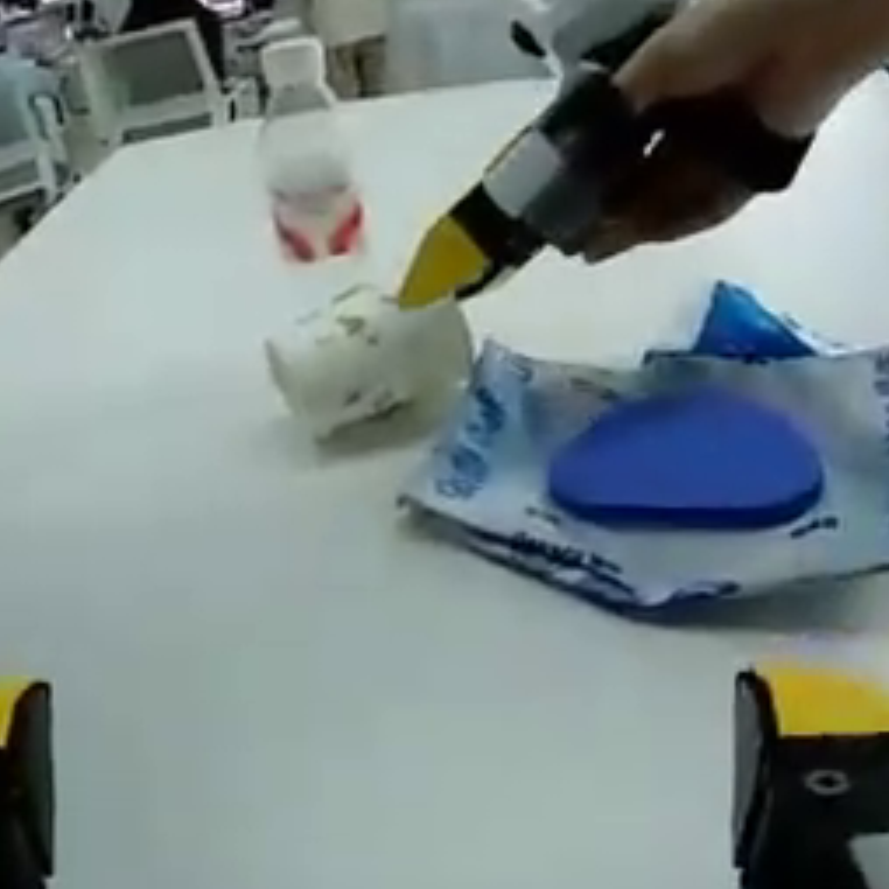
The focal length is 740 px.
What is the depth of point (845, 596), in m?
0.223
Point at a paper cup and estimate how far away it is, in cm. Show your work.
Position in the image: (365, 362)
Edges: (274, 379), (472, 334)
Span in pixels = sqrt((472 - 274)**2 + (379 - 334)**2) = 203 px
True span ~ 9.3 cm
Depth = focal length * true span / span in pixels = 740 * 9.3 / 203 = 33.9 cm
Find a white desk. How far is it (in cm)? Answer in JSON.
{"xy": [306, 719], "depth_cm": 22.1}
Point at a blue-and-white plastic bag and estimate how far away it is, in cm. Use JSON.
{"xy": [866, 481], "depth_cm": 22.2}
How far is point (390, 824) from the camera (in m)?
0.184
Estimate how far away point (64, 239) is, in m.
0.730
